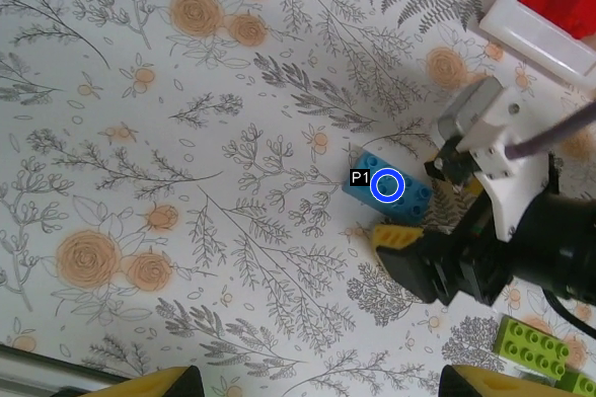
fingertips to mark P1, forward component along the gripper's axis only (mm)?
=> 222
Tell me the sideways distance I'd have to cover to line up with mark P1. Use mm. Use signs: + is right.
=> 54
